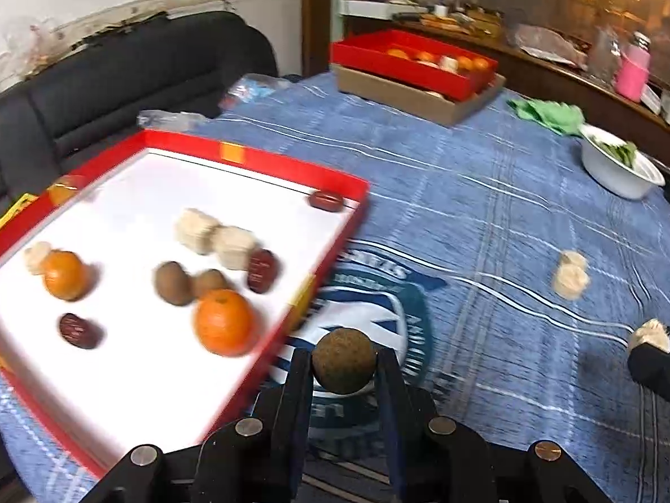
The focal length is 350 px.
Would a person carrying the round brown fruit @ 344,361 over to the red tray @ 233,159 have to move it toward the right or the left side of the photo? Left
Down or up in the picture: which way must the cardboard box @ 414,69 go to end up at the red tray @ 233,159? Down
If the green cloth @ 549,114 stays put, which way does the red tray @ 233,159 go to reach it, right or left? Right
